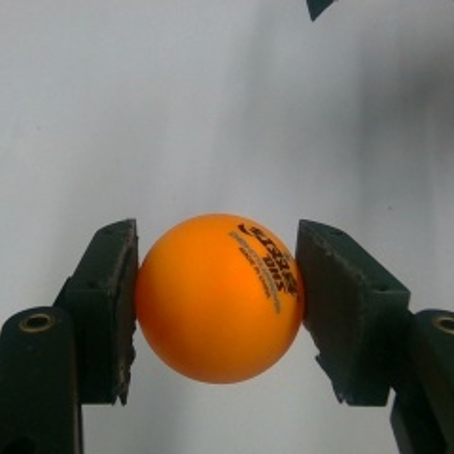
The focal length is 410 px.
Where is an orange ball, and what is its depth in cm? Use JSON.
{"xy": [216, 296], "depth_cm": 7.5}
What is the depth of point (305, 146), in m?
0.281
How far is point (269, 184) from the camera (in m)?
0.276
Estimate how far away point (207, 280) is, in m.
0.076
